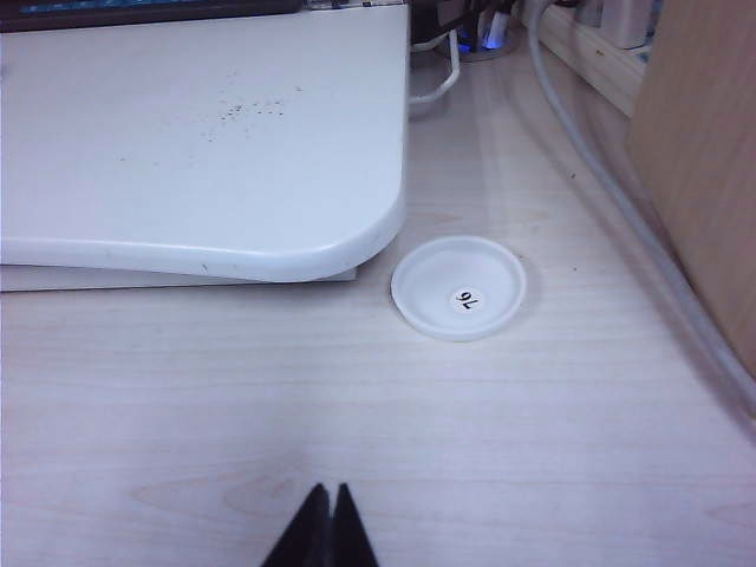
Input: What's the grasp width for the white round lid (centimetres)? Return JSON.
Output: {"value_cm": 7.0}
